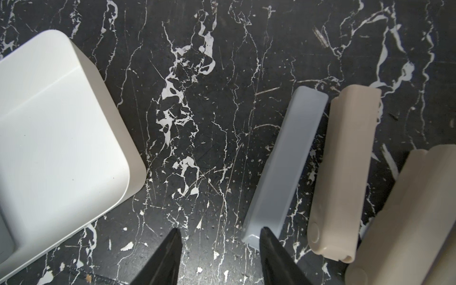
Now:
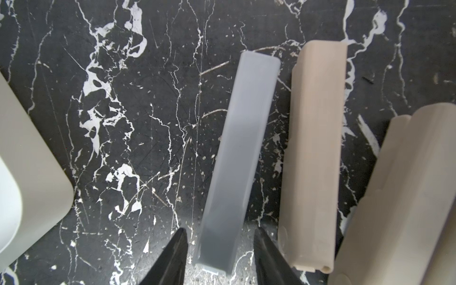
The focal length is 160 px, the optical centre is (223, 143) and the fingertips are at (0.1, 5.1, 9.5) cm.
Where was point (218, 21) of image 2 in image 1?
[274, 54]
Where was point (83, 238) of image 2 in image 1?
[150, 209]
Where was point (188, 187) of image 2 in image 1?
[237, 182]
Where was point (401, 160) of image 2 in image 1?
[416, 184]
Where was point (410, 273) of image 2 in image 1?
[416, 270]
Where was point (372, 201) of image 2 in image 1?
[389, 214]
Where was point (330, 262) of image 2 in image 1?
[352, 254]
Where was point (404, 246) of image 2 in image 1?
[413, 249]
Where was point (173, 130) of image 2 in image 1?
[230, 135]
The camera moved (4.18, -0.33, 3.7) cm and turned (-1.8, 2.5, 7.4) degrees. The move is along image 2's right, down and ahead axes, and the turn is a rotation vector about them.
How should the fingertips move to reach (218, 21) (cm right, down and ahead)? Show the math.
Same point in image 1: (274, 54)
Lens distortion: small
Without the rotation = (274, 54) rotated by (1.8, -2.5, -7.4) degrees = (255, 43)
Disparity in x = 255 - 218 = 37 px
Pixels from centre = 255 - 223 = 32 px
Depth = (focal length × move right - pixels from centre × move ahead) / disparity = (160 × 4.18 - 32 × 3.7) / 37 = (668.8 - 118.4) / 37 = 550.4 / 37 = 14.9 cm
Right of the camera ≈ -0.4 cm
Down from the camera ≈ -10.7 cm
Offset = (right, down, depth) - fingertips = (-0.4, -10.7, 14.9) - (0.1, 5.1, 9.5) = (-0.5, -15.8, 5.4) cm
Is that point where the fingertips would close? no
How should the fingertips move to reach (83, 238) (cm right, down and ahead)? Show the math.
Same point in image 1: (150, 209)
Lens distortion: small
Without the rotation = (150, 209) rotated by (1.8, -2.5, -7.4) degrees = (151, 214)
Disparity in x = 151 - 83 = 68 px
Pixels from centre = 151 - 223 = -72 px
Depth = (focal length × move right - pixels from centre × move ahead) / disparity = (160 × 4.18 - (-72) × 3.7) / 68 = (668.8 - (-266.4)) / 68 = 935.2 / 68 = 13.8 cm
Right of the camera ≈ -12.0 cm
Down from the camera ≈ 7.6 cm
Offset = (right, down, depth) - fingertips = (-12.0, 7.6, 13.8) - (0.1, 5.1, 9.5) = (-12.1, 2.5, 4.3) cm
Is that point where the fingertips would close? no
